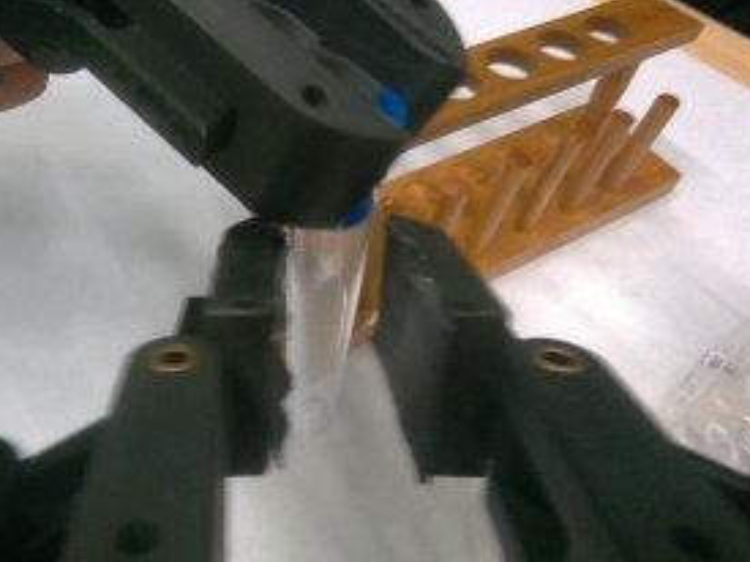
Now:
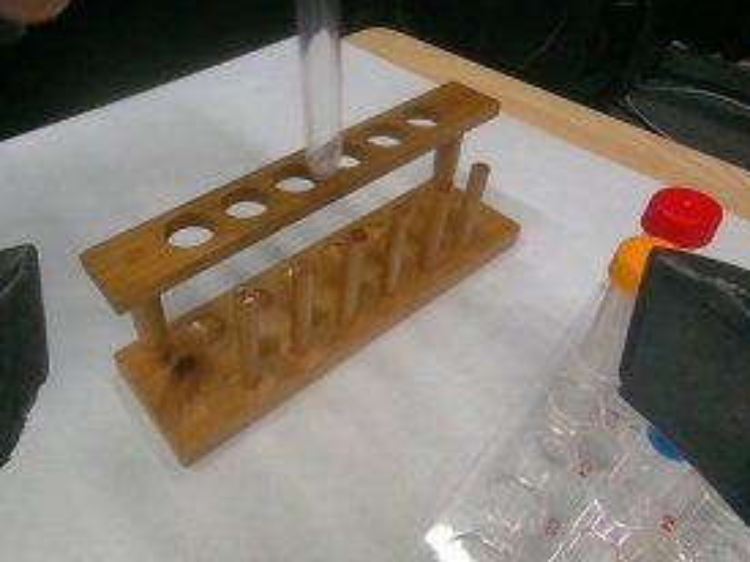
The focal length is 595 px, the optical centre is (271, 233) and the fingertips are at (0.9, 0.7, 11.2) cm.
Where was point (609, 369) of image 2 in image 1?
out of view
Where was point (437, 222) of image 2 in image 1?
[602, 156]
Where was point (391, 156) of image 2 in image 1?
[563, 73]
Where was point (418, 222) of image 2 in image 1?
[581, 153]
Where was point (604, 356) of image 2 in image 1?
out of view
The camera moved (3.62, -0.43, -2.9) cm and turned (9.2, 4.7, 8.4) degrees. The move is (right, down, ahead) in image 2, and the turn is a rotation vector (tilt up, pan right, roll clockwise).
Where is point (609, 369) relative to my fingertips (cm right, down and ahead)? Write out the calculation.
In image 1: out of view, so can't triangulate
Estimated depth ≈ 20.9 cm
Right of the camera = (x - centre x) · depth / focal length = (609 - 271) · 20.9 / 595 = 11.9 cm
Down from the camera = (y - centre y) · depth / focal length = (369 - 233) · 20.9 / 595 = 4.8 cm
From the fingertips = (right, down, depth) - fingertips = (11.9, 4.8, 20.9) - (0.9, 0.7, 11.2) = (11.0, 4.1, 9.7) cm
Is that point where the fingertips would close? no
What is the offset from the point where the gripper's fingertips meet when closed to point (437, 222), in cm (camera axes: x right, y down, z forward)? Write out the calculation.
In image 1: (602, 156)
Lens distortion: small
Without the rotation = (602, 156) rotated by (-9.2, -4.7, -8.4) degrees = (530, 211)
Disparity in x = 530 - 437 = 93 px
Pixels from centre = 530 - 271 = 259 px
Depth = (focal length · move right - pixels from centre · move ahead) / disparity = (595 · 3.62 - 259 · (-2.9)) / 93 = (2153.9 - (-751.1)) / 93 = 2905 / 93 = 31.2 cm
Right of the camera = (x - centre x) · depth / focal length = (437 - 271) · 31.2 / 595 = 8.7 cm
Down from the camera = (y - centre y) · depth / focal length = (222 - 233) · 31.2 / 595 = -0.6 cm
From the fingertips = (right, down, depth) - fingertips = (8.7, -0.6, 31.2) - (0.9, 0.7, 11.2) = (7.8, -1.3, 20.0) cm
Is that point where the fingertips would close? no
